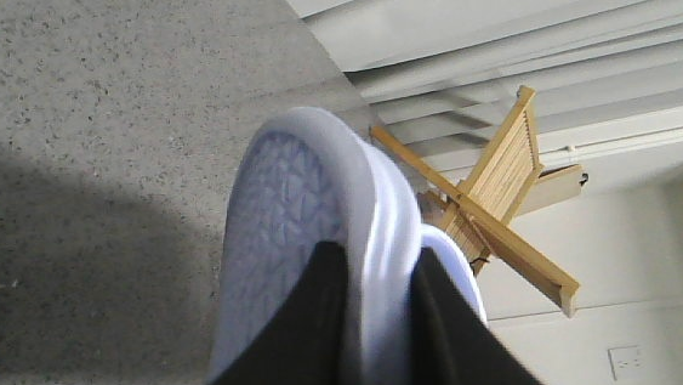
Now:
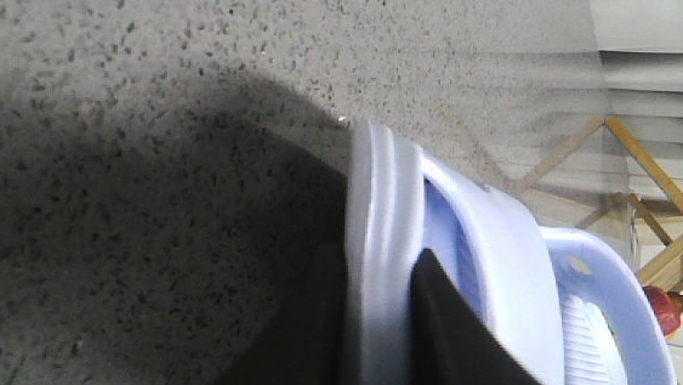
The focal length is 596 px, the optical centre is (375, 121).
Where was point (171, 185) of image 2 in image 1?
out of view
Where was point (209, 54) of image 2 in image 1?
out of view
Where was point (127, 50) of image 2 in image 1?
out of view
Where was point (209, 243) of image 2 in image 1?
out of view
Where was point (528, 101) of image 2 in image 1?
[241, 122]
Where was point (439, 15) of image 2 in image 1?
[79, 61]
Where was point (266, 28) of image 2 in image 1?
out of view
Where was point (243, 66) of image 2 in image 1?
out of view
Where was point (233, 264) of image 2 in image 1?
out of view
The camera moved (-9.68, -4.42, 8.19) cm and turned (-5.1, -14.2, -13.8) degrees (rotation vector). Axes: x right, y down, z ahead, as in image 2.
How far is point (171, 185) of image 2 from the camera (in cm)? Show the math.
In image 1: out of view, so can't triangulate
Depth ≈ 14.7 cm
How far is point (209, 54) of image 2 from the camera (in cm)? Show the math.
In image 1: out of view, so can't triangulate
Depth ≈ 15.5 cm
